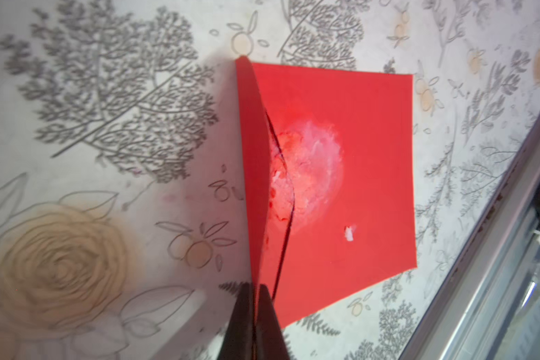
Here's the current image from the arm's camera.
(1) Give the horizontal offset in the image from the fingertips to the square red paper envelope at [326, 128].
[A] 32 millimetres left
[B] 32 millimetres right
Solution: B
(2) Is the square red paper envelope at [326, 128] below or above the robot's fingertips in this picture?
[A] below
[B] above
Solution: B
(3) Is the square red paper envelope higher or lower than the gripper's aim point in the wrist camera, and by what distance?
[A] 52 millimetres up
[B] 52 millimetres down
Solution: A
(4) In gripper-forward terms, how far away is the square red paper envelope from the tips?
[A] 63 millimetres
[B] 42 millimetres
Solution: B
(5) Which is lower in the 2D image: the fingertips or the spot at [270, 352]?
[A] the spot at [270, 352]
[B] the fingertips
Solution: A
